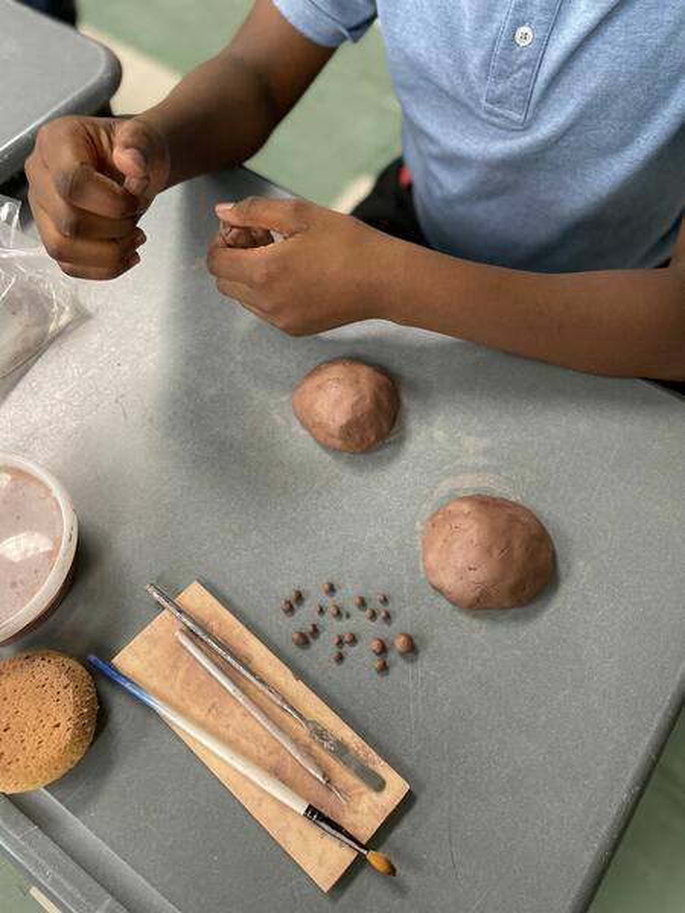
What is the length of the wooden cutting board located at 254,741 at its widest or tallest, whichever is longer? approximately 145mm
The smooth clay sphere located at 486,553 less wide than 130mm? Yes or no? yes
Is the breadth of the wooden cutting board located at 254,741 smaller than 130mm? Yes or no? yes
